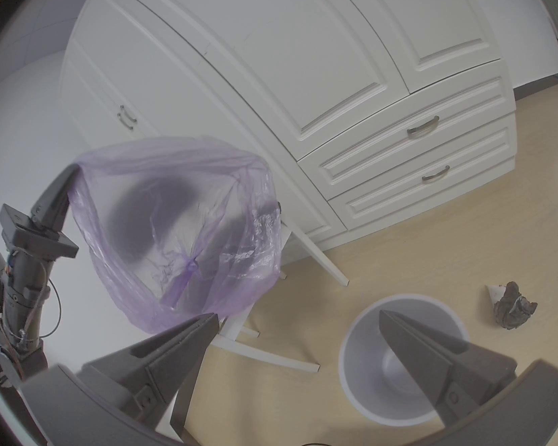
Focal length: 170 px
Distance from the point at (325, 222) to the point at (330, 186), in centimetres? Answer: 17.5 cm
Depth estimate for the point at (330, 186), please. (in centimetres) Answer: 58.5 cm
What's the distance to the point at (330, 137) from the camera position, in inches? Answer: 18.7 in
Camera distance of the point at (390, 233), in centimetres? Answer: 63.1 cm
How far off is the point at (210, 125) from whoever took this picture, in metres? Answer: 0.518 m
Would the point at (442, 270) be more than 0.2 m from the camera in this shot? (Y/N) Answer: Y
